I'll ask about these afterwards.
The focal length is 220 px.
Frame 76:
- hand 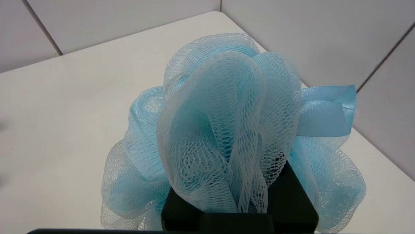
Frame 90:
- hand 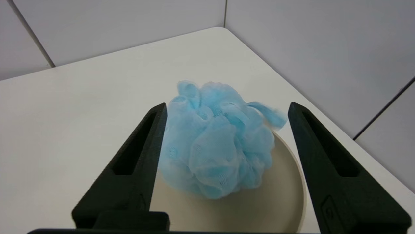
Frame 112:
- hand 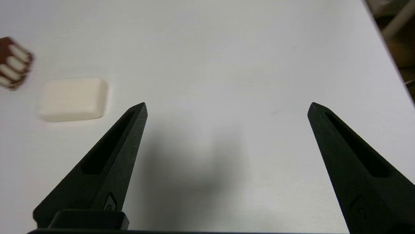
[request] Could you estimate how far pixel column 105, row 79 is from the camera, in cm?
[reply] 33.3 cm
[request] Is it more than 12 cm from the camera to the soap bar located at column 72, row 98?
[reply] Yes
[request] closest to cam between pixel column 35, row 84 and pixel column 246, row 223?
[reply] Pixel column 246, row 223
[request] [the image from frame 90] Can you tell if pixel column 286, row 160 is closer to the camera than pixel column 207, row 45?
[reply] Yes
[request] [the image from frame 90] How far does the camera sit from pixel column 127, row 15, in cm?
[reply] 45.8 cm
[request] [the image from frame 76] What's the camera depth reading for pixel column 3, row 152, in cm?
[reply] 33.4 cm
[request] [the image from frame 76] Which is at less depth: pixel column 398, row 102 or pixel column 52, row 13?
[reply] Pixel column 398, row 102
